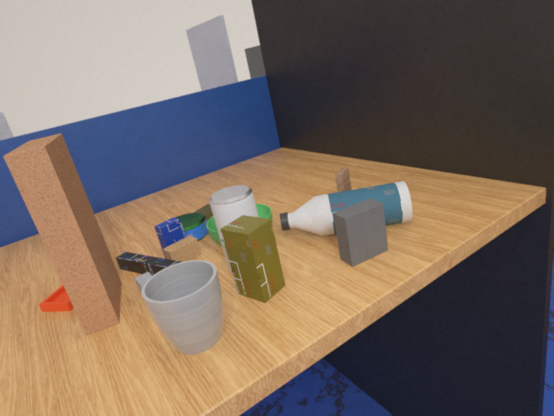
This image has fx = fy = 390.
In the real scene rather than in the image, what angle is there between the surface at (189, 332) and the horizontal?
Approximately 79 degrees.

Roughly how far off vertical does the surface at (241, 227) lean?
Approximately 90 degrees.

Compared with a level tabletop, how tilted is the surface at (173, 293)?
Approximately 82 degrees.

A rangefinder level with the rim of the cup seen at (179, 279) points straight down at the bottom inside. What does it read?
Approximately 8 centimeters.

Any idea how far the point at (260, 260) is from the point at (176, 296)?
Approximately 11 centimeters.

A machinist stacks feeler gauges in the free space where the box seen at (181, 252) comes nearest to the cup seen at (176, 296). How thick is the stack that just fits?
Approximately 16 centimeters.

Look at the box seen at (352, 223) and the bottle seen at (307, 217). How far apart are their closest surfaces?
Approximately 3 centimeters.

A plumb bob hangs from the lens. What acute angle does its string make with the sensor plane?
Approximately 21 degrees.

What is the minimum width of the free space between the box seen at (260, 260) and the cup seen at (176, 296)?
Approximately 4 centimeters.

